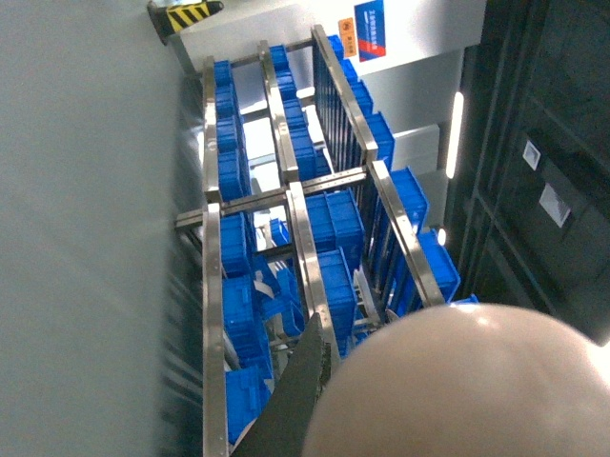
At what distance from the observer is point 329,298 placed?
77.38 inches

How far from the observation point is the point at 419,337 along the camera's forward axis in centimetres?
8.3

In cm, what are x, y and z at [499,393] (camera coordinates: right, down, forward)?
(3.3, 2.8, 6.9)

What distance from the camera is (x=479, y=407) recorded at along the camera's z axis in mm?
68

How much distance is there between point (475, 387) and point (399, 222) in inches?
81.55

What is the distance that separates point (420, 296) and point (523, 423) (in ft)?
6.059

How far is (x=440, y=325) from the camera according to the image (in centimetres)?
8.4

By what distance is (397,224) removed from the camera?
209.0 cm

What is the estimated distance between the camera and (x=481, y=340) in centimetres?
7.8

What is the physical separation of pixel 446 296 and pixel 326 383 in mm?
1974

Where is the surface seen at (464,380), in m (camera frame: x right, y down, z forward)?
(0.028, 0.027, 0.072)

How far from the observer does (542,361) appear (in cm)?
7.2

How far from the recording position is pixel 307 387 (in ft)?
0.311

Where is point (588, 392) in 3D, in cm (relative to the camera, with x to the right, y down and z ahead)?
(4.9, 2.8, 6.8)

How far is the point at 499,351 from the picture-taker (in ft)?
0.246
